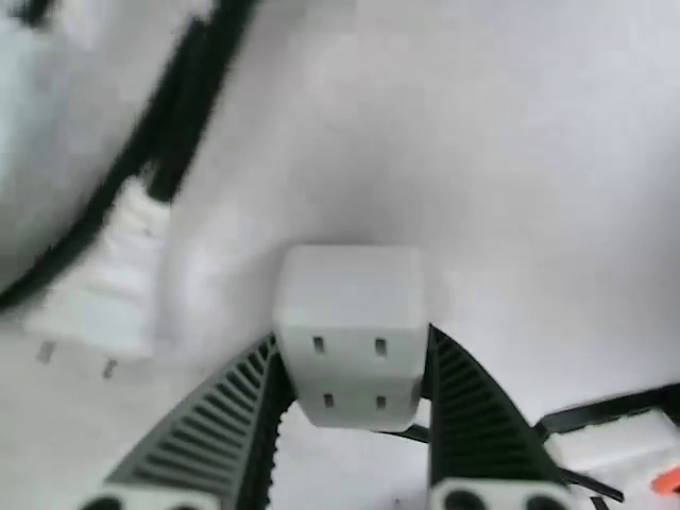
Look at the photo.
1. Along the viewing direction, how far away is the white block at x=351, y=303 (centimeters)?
Looks like 9.4 cm.
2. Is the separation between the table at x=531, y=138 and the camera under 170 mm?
yes
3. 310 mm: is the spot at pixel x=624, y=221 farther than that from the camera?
no
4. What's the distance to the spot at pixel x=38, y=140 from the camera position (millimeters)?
Looks like 84 mm.
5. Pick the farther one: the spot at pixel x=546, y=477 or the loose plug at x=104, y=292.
The loose plug at x=104, y=292 is the farther one.
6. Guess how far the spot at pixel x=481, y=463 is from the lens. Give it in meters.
I'd estimate 0.081 m.
